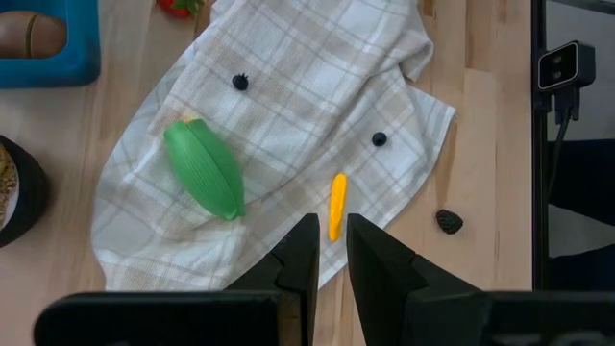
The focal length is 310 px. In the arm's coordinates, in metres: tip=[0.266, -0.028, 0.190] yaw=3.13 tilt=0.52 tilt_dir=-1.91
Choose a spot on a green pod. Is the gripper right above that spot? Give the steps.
Green pod: pixel (204, 162)
Spot straight below the gripper: (283, 224)
Gap right in the image ≈ -0.068 m
Gap up in the image ≈ 0.047 m
Image right, in the arm's axes = (cos(yaw), sin(yaw)) = (cos(3.13), sin(3.13)) = (-1.000, 0.012)
Image up, in the arm's axes = (-sin(yaw), cos(yaw)) = (-0.012, -1.000)
Move = gap right · image right + gap up · image up = -0.068 · (-1.000, 0.012) + 0.047 · (-0.012, -1.000) = (0.067, -0.048) m
Target = tip + move = (0.266, -0.028) + (0.067, -0.048) = (0.333, -0.076) m
Length of the move = √(0.067² + (-0.048)²) = 0.082 m
Lined up (within 0.02 m)? 0.082 ≥ 0.02, so no
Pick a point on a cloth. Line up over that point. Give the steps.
Cloth: pixel (325, 53)
Spot straight below the gripper: (283, 224)
Gap right in the image ≈ 0.040 m
Gap up in the image ≈ 0.173 m
Image right, in the arm's axes = (cos(yaw), sin(yaw)) = (cos(3.13), sin(3.13)) = (-1.000, 0.012)
Image up, in the arm's axes = (-sin(yaw), cos(yaw)) = (-0.012, -1.000)
Move = gap right · image right + gap up · image up = 0.040 · (-1.000, 0.012) + 0.173 · (-0.012, -1.000) = (-0.042, -0.173) m
Target = tip + move = (0.266, -0.028) + (-0.042, -0.173) = (0.224, -0.201) m
Length of the move = √((-0.042)² + (-0.173)²) = 0.178 m
Lined up already (within 0.02 m)? 0.178 ≥ 0.02, so no
